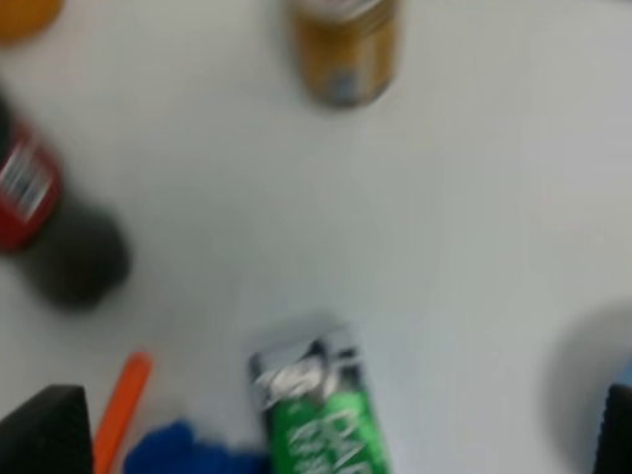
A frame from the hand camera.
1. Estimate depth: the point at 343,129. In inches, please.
The point at 343,129 sits about 19.9 inches away.
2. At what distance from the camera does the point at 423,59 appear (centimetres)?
51.9 centimetres or so.
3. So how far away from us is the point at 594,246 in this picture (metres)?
That's 0.459 metres.
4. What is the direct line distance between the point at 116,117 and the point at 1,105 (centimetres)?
19.9 centimetres or so.
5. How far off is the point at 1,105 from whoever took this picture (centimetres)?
32.5 centimetres.
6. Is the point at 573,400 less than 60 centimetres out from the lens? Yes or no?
Yes
